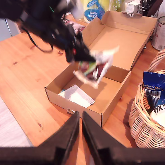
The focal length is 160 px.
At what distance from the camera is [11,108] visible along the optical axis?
1.655ft

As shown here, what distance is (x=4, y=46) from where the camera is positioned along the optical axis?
0.795 meters

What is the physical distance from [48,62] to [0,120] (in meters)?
1.015

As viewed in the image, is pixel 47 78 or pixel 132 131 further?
pixel 47 78

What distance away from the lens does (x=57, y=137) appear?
0.284 ft

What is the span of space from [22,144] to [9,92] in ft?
2.656

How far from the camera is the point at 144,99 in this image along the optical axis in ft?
1.211

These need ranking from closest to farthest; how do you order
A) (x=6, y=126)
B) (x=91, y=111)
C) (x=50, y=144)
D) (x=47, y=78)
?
(x=50, y=144), (x=91, y=111), (x=47, y=78), (x=6, y=126)

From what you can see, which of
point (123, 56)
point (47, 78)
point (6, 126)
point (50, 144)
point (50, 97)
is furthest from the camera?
point (6, 126)

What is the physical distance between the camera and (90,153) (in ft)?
0.290

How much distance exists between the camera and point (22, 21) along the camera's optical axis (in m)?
0.309

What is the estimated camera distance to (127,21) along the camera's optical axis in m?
0.629

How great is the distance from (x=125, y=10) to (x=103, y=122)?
22.50 inches

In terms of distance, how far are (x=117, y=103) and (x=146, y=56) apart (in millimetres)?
294

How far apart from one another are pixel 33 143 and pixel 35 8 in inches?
13.01

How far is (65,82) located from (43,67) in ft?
0.511

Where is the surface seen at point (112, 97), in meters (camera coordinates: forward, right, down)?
(0.427, 0.083, 0.042)

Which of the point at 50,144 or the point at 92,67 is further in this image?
the point at 92,67

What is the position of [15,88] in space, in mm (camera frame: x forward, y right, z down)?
(570, -247, 22)

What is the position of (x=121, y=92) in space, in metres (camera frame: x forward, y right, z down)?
(0.485, 0.120, 0.030)

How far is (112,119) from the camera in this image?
0.454 metres

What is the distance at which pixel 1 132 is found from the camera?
1.291 m

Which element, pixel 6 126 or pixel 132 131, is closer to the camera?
pixel 132 131
